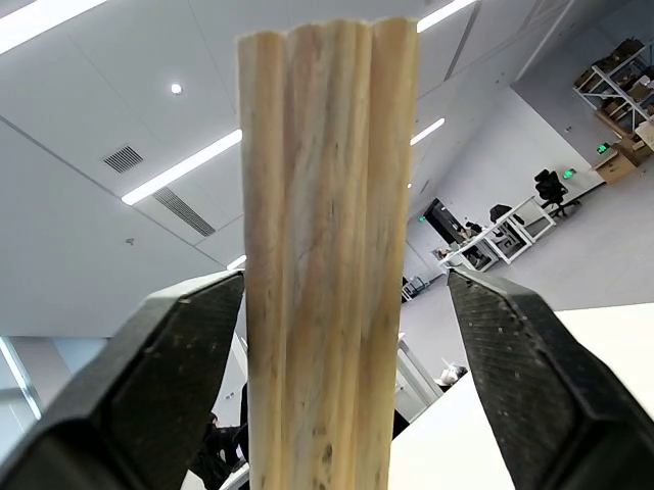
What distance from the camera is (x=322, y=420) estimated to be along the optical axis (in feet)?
0.286

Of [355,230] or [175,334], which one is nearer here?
[175,334]

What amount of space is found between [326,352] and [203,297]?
0.117 ft

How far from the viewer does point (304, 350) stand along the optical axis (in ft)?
0.284

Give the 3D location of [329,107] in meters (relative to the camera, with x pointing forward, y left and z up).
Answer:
(0.088, 0.003, 0.043)

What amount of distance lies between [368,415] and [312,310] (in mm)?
34

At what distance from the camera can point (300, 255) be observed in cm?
8.8

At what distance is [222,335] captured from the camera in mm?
83

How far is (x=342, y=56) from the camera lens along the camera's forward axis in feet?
0.284

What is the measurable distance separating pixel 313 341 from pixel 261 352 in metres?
0.016

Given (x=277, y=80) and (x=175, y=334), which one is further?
(x=277, y=80)

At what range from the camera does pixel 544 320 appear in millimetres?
62

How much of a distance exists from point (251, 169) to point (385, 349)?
0.065 metres

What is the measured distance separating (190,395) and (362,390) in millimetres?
45

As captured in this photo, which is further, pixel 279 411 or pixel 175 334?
pixel 279 411

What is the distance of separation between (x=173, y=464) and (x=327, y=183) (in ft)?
0.243

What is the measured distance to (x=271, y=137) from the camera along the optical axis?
0.089 meters

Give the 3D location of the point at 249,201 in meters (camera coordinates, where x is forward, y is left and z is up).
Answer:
(0.091, 0.026, 0.017)

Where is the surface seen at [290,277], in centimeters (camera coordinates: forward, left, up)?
(8.8, 1.4, -0.5)

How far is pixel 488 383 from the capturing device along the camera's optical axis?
0.076 metres

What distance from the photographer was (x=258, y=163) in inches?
3.52
